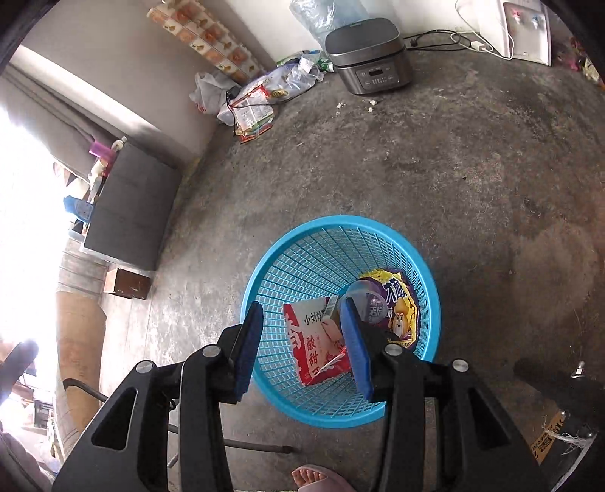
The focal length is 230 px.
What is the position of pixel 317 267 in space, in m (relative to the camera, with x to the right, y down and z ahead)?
(0.028, 0.027, 0.364)

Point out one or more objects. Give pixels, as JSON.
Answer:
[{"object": "red-white wrapper", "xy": [317, 341]}]

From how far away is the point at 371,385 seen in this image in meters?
0.065

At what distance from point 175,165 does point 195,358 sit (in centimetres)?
137.5

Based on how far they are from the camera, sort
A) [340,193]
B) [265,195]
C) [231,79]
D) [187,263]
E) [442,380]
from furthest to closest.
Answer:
[231,79] → [187,263] → [265,195] → [340,193] → [442,380]

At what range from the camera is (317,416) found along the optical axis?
0.703 feet

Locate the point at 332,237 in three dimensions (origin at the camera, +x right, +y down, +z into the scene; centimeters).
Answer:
(4.3, -1.6, 30.2)

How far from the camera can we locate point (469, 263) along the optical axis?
344mm

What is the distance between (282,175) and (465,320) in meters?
0.612

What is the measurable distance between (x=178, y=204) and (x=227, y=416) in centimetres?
97.8

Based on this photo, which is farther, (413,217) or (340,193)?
(340,193)

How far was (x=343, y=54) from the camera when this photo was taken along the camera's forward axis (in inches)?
17.86

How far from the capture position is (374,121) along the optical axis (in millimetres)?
559

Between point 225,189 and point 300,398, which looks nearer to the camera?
point 300,398

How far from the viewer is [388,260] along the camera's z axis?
30.2cm

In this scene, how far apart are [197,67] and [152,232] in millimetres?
948

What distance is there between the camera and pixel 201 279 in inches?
29.45

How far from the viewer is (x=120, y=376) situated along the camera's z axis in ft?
3.338
